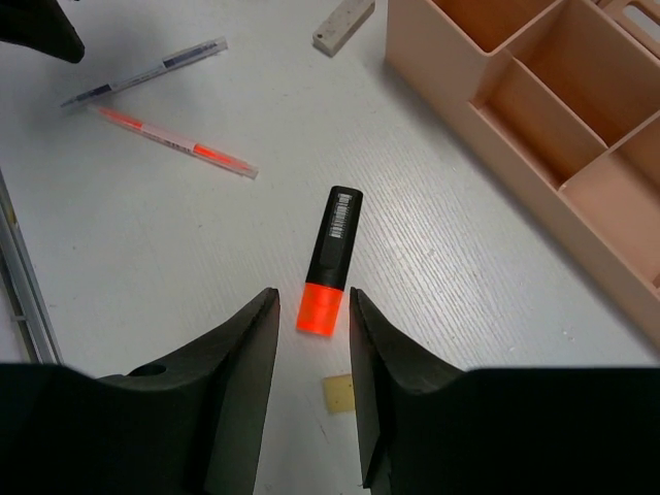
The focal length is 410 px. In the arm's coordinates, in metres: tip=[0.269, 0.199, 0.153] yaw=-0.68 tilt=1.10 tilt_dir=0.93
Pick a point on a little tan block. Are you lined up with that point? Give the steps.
Little tan block: pixel (338, 393)
Spot straight below the gripper: (334, 317)
Error right in the image ≈ 0.003 m
Error up in the image ≈ -0.050 m
Image right, in the arm's axes = (cos(yaw), sin(yaw)) = (cos(-0.68), sin(-0.68)) = (0.778, -0.629)
Image up, in the arm's axes = (-sin(yaw), cos(yaw)) = (0.629, 0.778)
Move = error right × image right + error up × image up = 0.003 × (0.778, -0.629) + (-0.050) × (0.629, 0.778) = (-0.029, -0.041) m
New position = tip + move = (0.269, 0.199) + (-0.029, -0.041) = (0.240, 0.158) m
Length of the move = √((-0.029)² + (-0.041)²) = 0.050 m
Lined up (within 0.02 m)? 0.050 ≥ 0.02, so no
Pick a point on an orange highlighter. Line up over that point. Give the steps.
Orange highlighter: pixel (330, 258)
Spot straight below the gripper: (334, 317)
Error right in the image ≈ -0.003 m
Error up in the image ≈ 0.040 m
Image right, in the arm's axes = (cos(yaw), sin(yaw)) = (cos(-0.68), sin(-0.68)) = (0.778, -0.629)
Image up, in the arm's axes = (-sin(yaw), cos(yaw)) = (0.629, 0.778)
Move = error right × image right + error up × image up = -0.003 × (0.778, -0.629) + 0.040 × (0.629, 0.778) = (0.023, 0.033) m
New position = tip + move = (0.269, 0.199) + (0.023, 0.033) = (0.292, 0.232) m
Length of the move = √(0.023² + 0.033²) = 0.040 m
Lined up already (within 0.02 m)? 0.040 ≥ 0.02, so no
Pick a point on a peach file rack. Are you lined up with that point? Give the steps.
Peach file rack: pixel (536, 113)
Spot straight below the gripper: (334, 317)
Error right in the image ≈ 0.131 m
Error up in the image ≈ 0.127 m
Image right, in the arm's axes = (cos(yaw), sin(yaw)) = (cos(-0.68), sin(-0.68)) = (0.778, -0.629)
Image up, in the arm's axes = (-sin(yaw), cos(yaw)) = (0.629, 0.778)
Move = error right × image right + error up × image up = 0.131 × (0.778, -0.629) + 0.127 × (0.629, 0.778) = (0.182, 0.016) m
New position = tip + move = (0.269, 0.199) + (0.182, 0.016) = (0.451, 0.215) m
Length of the move = √(0.182² + 0.016²) = 0.183 m
Lined up (within 0.02 m)? 0.183 ≥ 0.02, so no
